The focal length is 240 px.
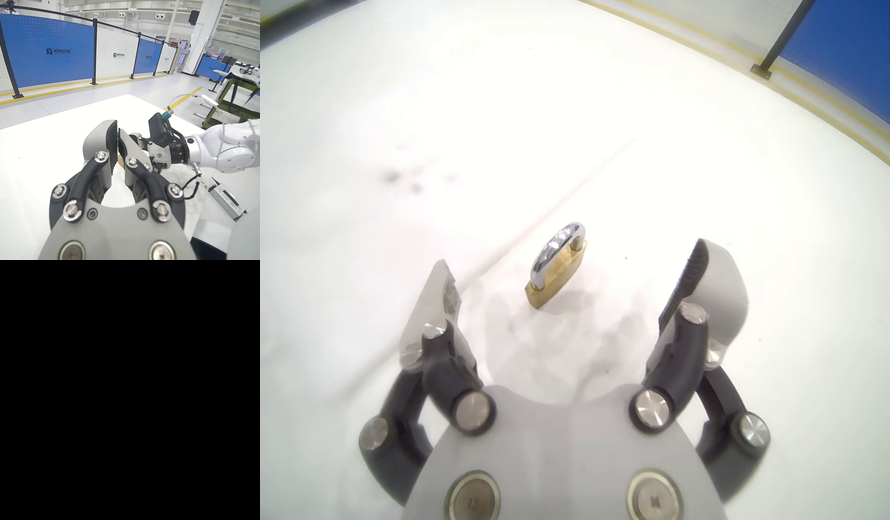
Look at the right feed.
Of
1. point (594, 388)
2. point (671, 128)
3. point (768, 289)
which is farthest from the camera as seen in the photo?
point (671, 128)

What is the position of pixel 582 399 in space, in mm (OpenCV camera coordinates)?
(6, 86, 135)

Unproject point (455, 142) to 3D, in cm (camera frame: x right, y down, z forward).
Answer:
(-10.2, -9.6, 20.5)

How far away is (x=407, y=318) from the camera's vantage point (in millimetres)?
143

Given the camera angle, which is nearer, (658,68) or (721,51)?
(658,68)

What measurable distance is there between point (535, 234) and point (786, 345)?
0.640 ft

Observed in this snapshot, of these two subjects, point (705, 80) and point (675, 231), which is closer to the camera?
point (675, 231)

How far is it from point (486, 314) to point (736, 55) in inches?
85.80

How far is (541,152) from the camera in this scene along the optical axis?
209 mm

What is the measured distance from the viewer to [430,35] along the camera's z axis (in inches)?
10.99

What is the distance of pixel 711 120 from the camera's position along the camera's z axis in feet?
0.811

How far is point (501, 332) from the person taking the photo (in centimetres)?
14.6

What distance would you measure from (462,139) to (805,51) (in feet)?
6.979

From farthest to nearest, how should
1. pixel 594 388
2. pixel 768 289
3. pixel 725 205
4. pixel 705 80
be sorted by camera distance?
1. pixel 705 80
2. pixel 725 205
3. pixel 768 289
4. pixel 594 388

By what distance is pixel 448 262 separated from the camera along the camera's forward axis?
0.159 metres

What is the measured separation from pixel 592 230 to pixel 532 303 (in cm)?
7.0

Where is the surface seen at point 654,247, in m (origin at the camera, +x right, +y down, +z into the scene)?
(0.063, -0.003, 0.179)

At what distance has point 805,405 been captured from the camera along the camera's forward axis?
0.140 meters

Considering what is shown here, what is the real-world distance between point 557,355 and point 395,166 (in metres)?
0.196

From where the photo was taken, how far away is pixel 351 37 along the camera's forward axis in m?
0.269

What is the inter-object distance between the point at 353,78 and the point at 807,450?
50.4 centimetres

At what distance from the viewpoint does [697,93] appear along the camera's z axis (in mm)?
265

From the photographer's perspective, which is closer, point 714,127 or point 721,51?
point 714,127
